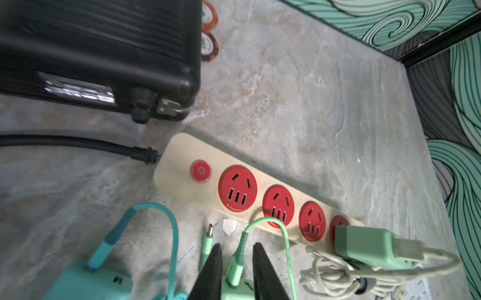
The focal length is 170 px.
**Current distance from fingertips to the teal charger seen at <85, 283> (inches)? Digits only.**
3.5

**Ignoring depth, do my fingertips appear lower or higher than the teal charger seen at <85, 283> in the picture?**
higher

